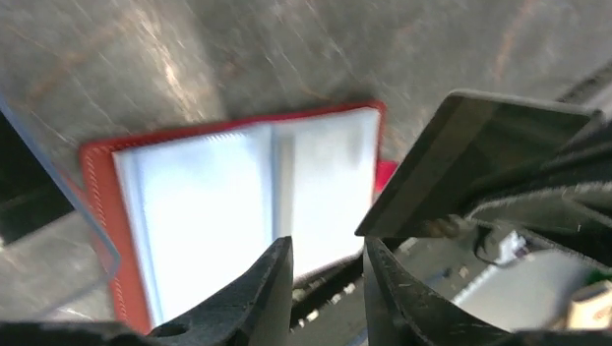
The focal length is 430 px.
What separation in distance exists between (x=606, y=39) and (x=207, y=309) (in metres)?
0.464

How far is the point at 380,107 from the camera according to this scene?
0.250 meters

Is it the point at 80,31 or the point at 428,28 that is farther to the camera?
the point at 428,28

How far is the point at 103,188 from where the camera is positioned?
0.591ft

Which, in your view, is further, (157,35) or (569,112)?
(157,35)

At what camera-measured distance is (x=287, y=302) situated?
0.117 m

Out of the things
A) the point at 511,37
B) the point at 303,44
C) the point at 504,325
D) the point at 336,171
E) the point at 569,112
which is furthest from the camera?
the point at 504,325

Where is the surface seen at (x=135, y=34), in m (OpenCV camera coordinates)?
(-0.065, -0.052, 0.169)

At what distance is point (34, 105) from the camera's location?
159 millimetres

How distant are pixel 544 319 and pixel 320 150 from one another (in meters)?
0.554

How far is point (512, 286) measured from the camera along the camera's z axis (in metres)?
0.480

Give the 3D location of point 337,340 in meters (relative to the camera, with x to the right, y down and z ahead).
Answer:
(0.025, 0.128, 0.318)

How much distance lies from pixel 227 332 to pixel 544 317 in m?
0.664

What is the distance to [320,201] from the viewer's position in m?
0.241

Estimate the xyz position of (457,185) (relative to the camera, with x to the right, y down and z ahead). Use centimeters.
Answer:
(5.6, 0.5, 15.5)

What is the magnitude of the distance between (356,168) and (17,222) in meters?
0.162

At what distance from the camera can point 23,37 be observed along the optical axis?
0.151 meters

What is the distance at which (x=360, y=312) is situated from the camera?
1.057ft

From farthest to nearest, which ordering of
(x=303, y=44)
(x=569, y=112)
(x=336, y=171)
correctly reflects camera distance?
(x=336, y=171), (x=303, y=44), (x=569, y=112)

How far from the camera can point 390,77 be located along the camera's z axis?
25.2 centimetres

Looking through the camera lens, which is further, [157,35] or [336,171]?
[336,171]

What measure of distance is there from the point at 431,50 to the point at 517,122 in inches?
5.87

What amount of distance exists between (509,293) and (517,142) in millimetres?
415
